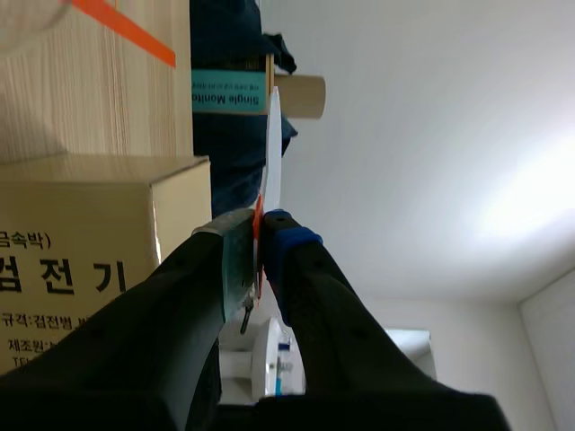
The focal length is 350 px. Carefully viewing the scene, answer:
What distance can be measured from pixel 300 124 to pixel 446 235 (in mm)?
990

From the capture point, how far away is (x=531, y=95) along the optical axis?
1.048m

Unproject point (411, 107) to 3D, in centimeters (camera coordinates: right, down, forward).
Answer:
(38.0, -34.1, 112.2)

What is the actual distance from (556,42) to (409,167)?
1.889 feet

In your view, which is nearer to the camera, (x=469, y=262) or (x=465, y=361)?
(x=469, y=262)

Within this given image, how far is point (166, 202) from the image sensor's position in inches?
7.18

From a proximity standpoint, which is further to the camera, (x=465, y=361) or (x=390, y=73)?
(x=465, y=361)

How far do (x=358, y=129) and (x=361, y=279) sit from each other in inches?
50.78

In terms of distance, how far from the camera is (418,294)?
2.424 m

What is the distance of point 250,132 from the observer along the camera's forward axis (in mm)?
582

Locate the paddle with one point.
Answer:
[273, 153]

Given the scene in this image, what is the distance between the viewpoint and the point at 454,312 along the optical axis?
96.42 inches

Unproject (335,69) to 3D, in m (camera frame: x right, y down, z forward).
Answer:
(0.125, -0.425, 1.034)

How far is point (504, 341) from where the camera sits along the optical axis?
2329 millimetres

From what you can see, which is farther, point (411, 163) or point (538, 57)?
point (411, 163)

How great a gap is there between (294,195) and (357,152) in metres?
0.386

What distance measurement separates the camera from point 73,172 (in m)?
0.186

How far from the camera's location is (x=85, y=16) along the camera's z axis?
0.280 metres
